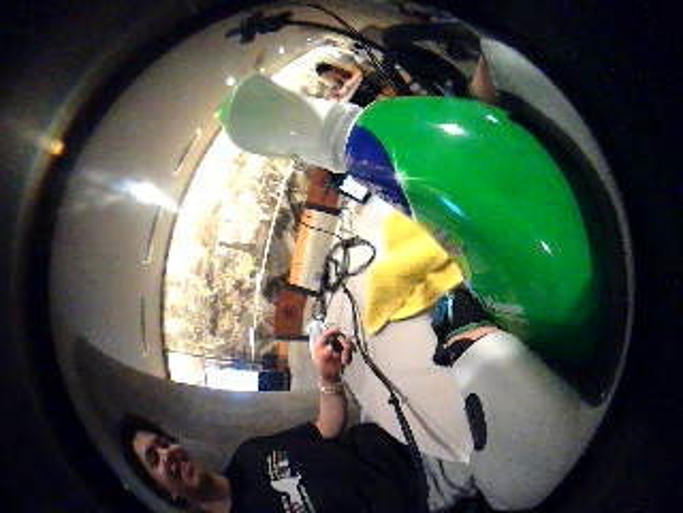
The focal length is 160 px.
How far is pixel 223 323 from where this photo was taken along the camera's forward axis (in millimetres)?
2948

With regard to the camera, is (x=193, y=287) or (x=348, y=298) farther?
(x=193, y=287)

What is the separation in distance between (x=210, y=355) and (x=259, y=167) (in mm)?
4296

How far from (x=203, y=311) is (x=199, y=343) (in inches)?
28.89

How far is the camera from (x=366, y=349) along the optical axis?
33.6 centimetres

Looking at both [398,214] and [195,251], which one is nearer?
[398,214]

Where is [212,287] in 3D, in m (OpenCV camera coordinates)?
(-2.642, -0.103, 2.768)

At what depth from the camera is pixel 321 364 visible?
36.3 cm

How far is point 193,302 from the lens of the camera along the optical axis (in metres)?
2.565

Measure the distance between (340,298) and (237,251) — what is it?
3.411 m

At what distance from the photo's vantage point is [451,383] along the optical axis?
16.6cm

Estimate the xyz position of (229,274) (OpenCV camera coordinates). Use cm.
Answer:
(-232.1, -37.0, 293.9)

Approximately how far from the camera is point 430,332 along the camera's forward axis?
21.7cm

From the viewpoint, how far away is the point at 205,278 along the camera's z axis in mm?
2670

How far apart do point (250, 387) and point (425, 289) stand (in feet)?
12.791

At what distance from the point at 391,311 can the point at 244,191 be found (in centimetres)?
393.3

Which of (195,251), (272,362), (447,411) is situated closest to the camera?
(447,411)

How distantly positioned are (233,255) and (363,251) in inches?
136.63

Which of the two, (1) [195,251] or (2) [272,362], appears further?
(2) [272,362]

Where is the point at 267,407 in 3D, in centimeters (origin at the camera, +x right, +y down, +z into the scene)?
(-55.3, 86.3, 99.5)

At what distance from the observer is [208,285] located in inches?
106.76

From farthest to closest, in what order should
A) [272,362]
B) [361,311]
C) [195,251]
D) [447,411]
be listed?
1. [272,362]
2. [195,251]
3. [361,311]
4. [447,411]

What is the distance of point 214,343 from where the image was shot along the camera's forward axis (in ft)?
9.374
